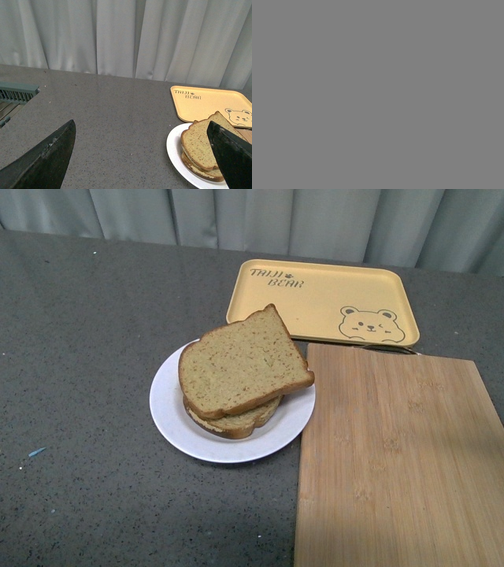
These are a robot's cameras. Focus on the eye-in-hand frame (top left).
1. Which of the grey-green slatted grille @ <18, 92> and the spot at pixel <243, 153> is at the front, depth-wise?
The spot at pixel <243, 153> sits closer.
2. Which of the spot at pixel <157, 124> and the spot at pixel <183, 80> is at the front, depth-wise?
The spot at pixel <157, 124> sits closer.
3. Which of the spot at pixel <42, 79> and the spot at pixel <99, 143> is at the front, depth-wise?
The spot at pixel <99, 143> sits closer.
4. Distance of the spot at pixel <103, 80> from the lens? Answer in m.
The camera is 0.724 metres from the spot at pixel <103, 80>.
